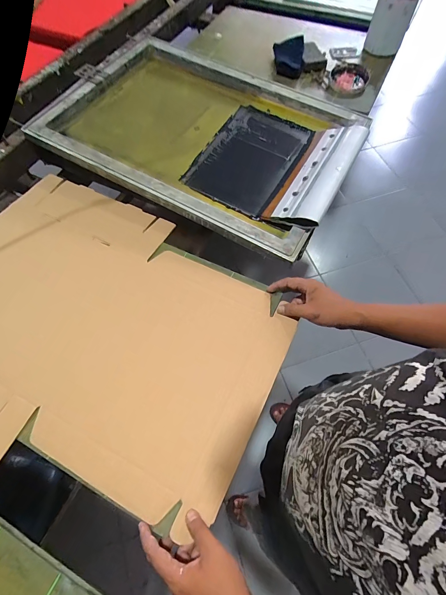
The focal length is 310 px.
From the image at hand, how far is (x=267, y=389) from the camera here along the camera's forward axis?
482 mm

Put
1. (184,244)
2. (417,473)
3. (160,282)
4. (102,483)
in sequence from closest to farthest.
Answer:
(417,473), (102,483), (160,282), (184,244)

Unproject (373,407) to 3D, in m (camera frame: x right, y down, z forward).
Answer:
(0.142, 0.104, 0.288)

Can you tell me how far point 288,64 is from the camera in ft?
2.744

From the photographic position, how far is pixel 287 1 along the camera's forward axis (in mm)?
1034

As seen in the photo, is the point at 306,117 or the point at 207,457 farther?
the point at 306,117

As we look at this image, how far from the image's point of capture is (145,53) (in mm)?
810

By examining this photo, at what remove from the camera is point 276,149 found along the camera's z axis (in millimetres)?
707

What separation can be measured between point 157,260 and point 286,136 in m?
0.446

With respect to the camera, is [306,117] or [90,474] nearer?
[90,474]

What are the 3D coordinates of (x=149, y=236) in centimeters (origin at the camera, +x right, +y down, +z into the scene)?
(-14.5, -12.2, 60.5)

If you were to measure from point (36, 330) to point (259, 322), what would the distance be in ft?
1.272

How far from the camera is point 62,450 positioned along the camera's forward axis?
0.437 meters

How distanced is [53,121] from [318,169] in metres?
0.605

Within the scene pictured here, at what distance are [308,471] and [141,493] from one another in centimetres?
23.8

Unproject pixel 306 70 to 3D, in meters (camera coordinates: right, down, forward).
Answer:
(0.228, -0.620, 0.836)

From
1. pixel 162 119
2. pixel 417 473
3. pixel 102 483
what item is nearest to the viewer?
pixel 417 473

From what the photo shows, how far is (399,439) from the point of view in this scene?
0.805 ft

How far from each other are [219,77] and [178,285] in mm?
589

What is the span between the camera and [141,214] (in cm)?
63.7

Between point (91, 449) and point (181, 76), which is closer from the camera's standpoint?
point (91, 449)

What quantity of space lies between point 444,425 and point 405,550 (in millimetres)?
88

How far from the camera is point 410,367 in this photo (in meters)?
0.307
